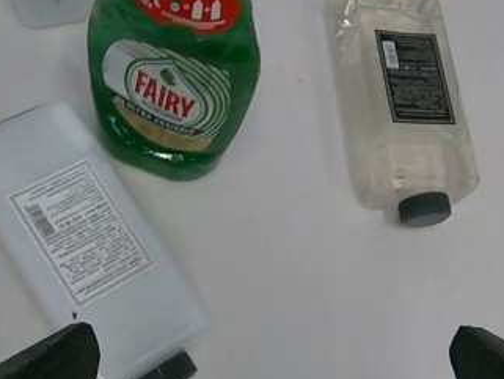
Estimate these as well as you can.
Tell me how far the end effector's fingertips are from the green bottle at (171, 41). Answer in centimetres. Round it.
19 centimetres
